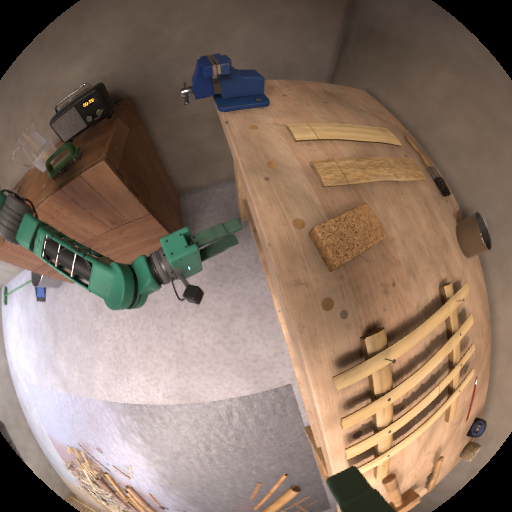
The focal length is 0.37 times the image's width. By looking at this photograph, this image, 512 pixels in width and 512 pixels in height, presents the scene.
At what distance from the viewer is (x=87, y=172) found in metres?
0.333

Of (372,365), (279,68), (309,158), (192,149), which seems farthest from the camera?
(192,149)

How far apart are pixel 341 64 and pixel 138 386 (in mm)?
2121

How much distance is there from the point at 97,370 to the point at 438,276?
1806mm

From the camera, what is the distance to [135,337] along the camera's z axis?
0.931 metres

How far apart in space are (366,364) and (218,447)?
1.280 meters

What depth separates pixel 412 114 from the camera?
339 millimetres

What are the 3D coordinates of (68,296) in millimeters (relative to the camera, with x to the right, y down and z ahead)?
(-1547, 334, 962)

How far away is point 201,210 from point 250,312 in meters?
0.721

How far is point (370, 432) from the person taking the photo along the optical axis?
16.7 cm

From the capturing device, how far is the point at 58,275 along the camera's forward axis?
72.5cm

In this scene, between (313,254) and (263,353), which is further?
(263,353)

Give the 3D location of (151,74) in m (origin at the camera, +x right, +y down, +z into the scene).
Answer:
(-0.414, -0.719, 0.403)

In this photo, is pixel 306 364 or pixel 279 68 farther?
pixel 279 68

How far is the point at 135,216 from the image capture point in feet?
2.005

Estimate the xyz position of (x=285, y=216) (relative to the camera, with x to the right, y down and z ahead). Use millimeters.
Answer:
(43, -57, 266)

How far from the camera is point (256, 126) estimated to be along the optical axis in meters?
0.328

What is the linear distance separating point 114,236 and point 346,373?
91.9 cm

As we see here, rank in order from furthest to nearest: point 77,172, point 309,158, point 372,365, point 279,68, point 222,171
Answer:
point 222,171 → point 279,68 → point 77,172 → point 309,158 → point 372,365

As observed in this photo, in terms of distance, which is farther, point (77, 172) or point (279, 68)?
point (279, 68)

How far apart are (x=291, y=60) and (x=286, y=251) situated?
900 millimetres

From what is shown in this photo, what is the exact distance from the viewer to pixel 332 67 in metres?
0.523

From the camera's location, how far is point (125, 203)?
1.717 feet
